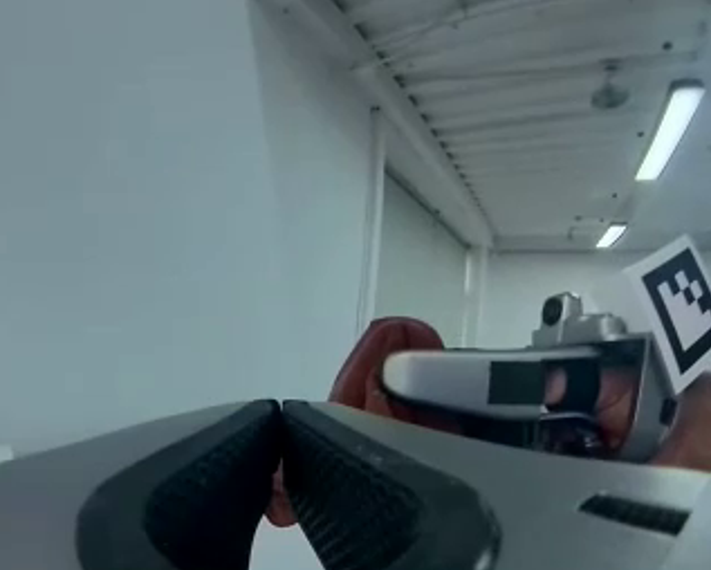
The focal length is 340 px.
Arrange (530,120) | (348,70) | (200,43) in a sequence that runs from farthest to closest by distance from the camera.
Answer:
(530,120), (348,70), (200,43)

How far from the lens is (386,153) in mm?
2423

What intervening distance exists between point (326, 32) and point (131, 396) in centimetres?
163.5

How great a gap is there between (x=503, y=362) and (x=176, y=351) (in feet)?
3.009

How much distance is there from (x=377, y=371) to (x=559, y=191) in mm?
3827

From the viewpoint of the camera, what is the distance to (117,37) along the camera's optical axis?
1.978 feet

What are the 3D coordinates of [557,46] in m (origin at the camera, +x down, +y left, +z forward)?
(-1.210, -1.157, 1.504)

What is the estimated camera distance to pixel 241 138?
1.025 metres

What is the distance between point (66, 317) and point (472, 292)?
15.870ft

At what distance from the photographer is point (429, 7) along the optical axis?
1351mm

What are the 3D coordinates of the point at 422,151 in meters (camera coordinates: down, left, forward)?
(-0.954, -0.517, 2.391)

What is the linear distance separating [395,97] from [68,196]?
188.8 centimetres

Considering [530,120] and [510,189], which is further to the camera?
[510,189]

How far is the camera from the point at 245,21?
0.988 metres

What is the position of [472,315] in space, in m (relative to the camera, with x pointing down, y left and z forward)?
(0.432, -1.625, 4.822)

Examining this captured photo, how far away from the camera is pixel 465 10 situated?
4.394ft

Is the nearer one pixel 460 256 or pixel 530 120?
pixel 530 120

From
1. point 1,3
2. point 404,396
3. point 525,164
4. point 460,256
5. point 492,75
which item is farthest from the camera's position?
point 460,256

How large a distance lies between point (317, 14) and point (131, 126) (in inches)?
40.42

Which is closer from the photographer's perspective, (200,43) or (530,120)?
(200,43)

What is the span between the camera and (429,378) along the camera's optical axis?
170 mm

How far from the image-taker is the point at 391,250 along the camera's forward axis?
2.572m

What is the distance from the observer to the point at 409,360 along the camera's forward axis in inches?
6.94
